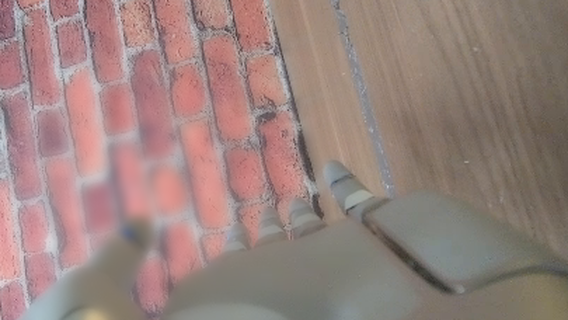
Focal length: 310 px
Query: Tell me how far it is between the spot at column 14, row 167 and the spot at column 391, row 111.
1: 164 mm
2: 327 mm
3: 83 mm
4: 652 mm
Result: 4
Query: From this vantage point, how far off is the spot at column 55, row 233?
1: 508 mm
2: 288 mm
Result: 1
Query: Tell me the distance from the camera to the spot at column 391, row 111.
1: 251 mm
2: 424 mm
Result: 1
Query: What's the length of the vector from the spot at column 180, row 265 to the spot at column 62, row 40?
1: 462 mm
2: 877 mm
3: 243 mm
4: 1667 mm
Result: 1
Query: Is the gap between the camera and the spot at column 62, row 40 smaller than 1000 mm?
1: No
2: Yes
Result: 2
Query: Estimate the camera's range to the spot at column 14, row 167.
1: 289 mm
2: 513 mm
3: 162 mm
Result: 2
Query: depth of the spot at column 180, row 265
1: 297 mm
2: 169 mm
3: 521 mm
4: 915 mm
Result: 3
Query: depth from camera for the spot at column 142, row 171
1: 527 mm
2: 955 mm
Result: 1
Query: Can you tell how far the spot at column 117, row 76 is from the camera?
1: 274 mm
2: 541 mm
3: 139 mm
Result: 2
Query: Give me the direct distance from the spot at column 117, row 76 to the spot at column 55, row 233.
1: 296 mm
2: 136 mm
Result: 1
